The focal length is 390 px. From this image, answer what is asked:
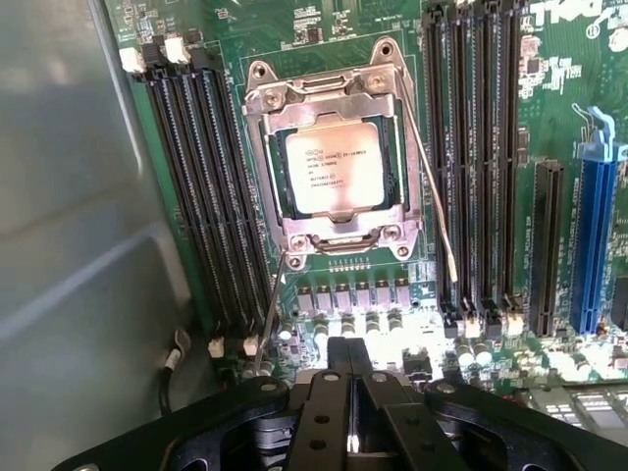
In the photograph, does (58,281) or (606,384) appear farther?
(606,384)

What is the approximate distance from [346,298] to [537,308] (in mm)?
96

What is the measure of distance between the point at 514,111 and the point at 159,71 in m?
0.152

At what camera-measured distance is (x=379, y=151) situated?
0.564 ft

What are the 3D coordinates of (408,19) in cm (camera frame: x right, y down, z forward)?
(3.9, -9.1, 15.8)

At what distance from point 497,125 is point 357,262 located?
91 millimetres

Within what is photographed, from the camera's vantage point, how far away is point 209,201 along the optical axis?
19.3 cm

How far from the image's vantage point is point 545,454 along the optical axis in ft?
0.257

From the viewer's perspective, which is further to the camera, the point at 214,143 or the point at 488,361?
the point at 488,361

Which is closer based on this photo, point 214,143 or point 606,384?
point 214,143

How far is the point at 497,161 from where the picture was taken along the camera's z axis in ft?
0.572

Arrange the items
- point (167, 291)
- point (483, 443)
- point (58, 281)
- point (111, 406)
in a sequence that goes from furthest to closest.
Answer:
point (167, 291), point (111, 406), point (58, 281), point (483, 443)

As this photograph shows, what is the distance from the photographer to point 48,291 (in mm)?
128

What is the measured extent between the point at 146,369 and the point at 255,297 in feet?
0.211

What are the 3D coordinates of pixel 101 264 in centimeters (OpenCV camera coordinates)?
(-8.6, 1.0, 15.5)

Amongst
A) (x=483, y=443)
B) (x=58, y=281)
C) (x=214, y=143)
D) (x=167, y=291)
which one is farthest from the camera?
(x=167, y=291)

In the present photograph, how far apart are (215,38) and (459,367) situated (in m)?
0.211

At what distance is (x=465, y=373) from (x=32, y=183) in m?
0.225

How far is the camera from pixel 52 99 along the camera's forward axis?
13.7 centimetres

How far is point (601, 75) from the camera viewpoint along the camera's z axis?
159mm

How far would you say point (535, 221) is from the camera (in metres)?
0.184

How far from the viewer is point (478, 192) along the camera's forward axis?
17.8 cm

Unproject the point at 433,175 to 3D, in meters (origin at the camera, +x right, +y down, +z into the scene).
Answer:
(0.055, -0.030, 0.177)
